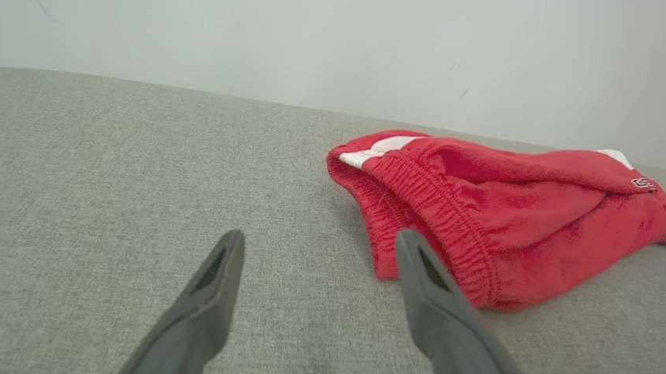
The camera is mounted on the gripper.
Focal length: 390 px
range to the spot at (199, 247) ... 17.8 cm
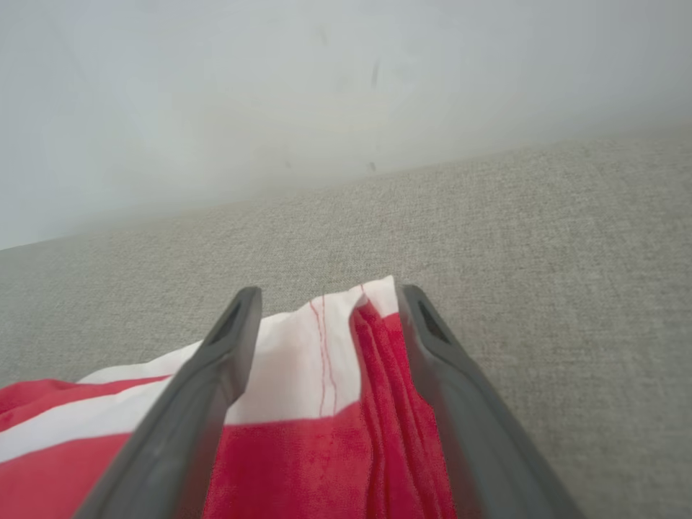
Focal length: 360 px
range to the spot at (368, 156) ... 33.5 cm
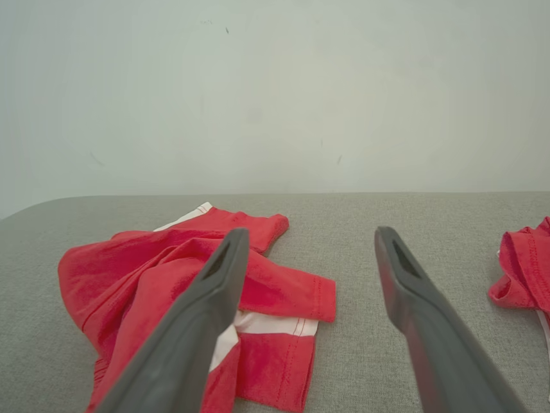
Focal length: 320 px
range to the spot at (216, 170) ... 68.4 cm
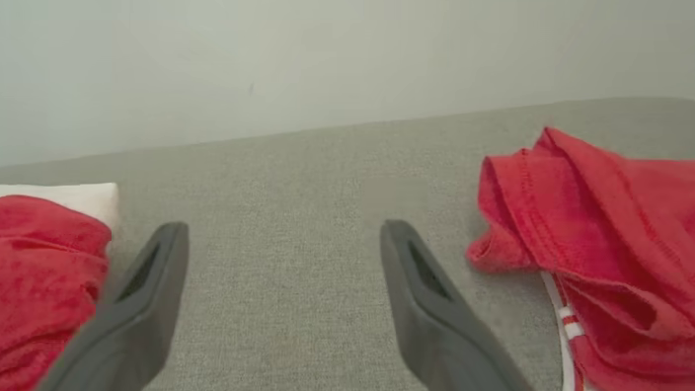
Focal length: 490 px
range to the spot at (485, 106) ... 59.9 cm
